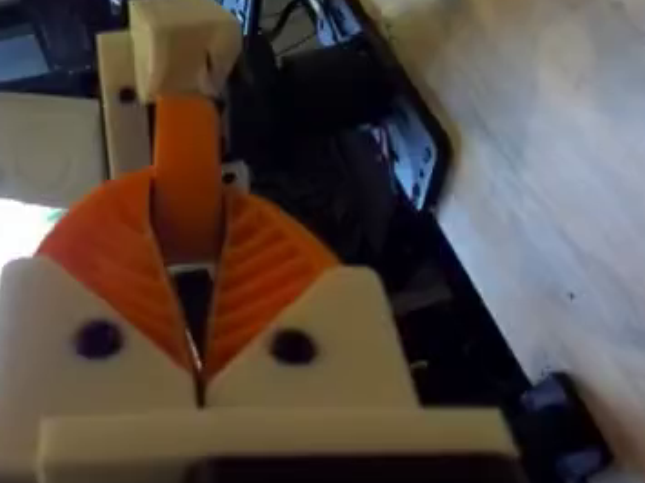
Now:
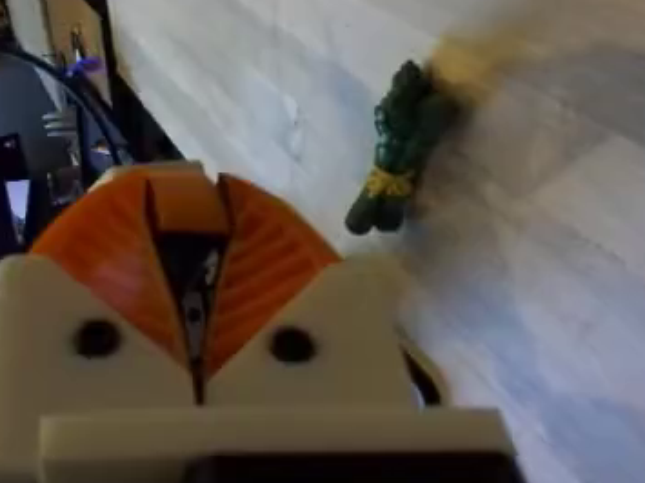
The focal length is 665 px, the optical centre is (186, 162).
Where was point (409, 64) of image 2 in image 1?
out of view
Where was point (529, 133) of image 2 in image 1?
out of view
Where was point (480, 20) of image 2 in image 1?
out of view
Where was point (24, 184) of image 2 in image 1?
out of view
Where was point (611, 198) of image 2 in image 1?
out of view
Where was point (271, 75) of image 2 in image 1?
out of view
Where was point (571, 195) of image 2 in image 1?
out of view
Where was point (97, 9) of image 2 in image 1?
out of view
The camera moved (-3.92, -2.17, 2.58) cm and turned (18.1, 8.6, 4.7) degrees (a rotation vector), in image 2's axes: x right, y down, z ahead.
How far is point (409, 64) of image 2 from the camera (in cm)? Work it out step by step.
Match in image 1: out of view, so can't triangulate
Estimated depth ~ 30.7 cm
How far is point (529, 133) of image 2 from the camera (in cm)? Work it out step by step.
Match in image 1: out of view, so can't triangulate
Estimated depth ~ 26.5 cm
